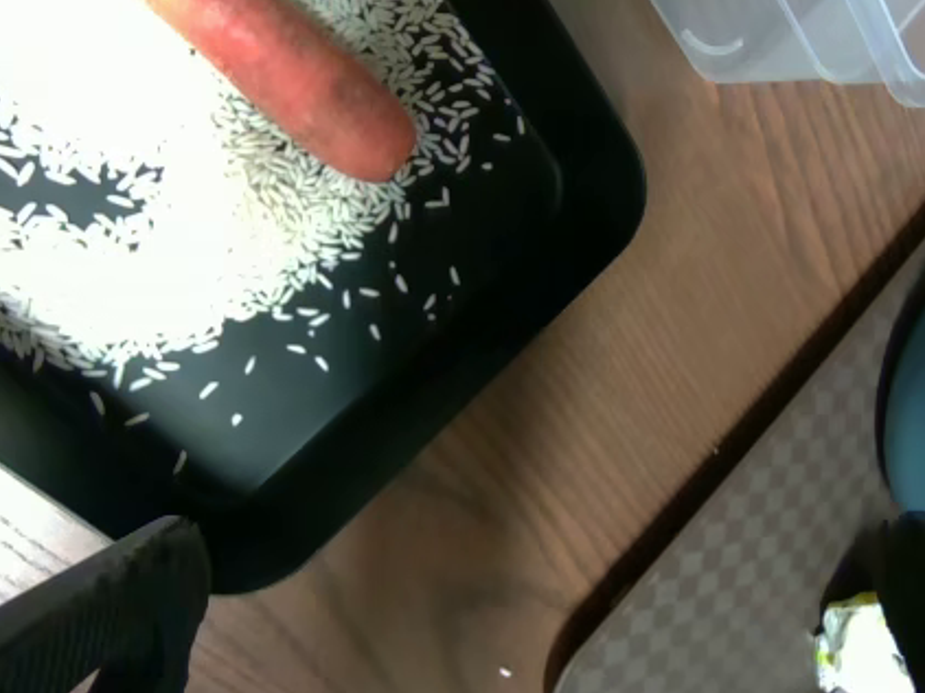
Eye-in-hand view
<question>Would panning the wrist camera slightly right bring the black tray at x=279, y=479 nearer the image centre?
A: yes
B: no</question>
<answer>B</answer>
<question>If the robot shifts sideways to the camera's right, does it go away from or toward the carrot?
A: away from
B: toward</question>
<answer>A</answer>
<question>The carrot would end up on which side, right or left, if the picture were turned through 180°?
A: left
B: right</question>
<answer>B</answer>
